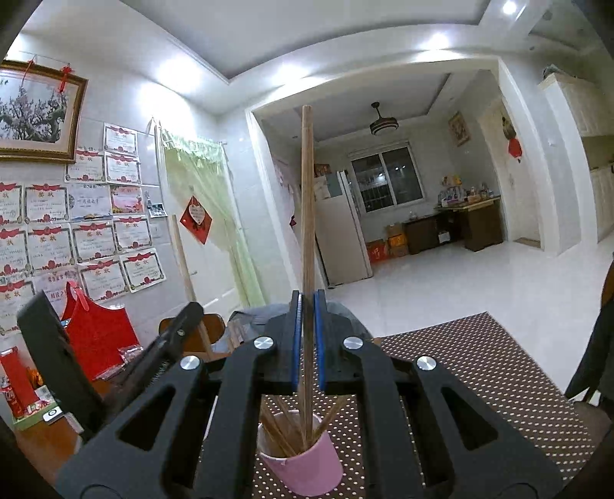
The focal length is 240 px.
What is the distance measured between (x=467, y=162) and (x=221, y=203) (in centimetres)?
400.7

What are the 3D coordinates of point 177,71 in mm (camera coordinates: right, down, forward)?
(-1065, -1357, 1360)

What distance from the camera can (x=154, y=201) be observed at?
1.27 m

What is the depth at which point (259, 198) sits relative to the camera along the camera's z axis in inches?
90.15

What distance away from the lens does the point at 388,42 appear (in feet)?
5.26

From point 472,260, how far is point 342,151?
3.21 meters

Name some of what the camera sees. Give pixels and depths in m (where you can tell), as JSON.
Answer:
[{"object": "brown dotted placemat", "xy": [479, 369], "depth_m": 0.281}, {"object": "red bag", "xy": [100, 334]}, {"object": "pink cup", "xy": [307, 465]}]

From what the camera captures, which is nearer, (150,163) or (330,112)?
(150,163)

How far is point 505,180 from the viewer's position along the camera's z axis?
8.149ft

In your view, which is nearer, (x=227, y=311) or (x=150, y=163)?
(x=150, y=163)

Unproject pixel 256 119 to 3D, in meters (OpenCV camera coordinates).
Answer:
(-0.582, -1.327, 2.382)

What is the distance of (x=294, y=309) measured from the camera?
0.337 ft

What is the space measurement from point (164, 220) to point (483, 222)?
3.77 meters

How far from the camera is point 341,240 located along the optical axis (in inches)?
142.90

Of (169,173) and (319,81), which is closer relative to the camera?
(169,173)

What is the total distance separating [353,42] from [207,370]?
2436mm

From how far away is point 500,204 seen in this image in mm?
2635

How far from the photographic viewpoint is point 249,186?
90.47 inches
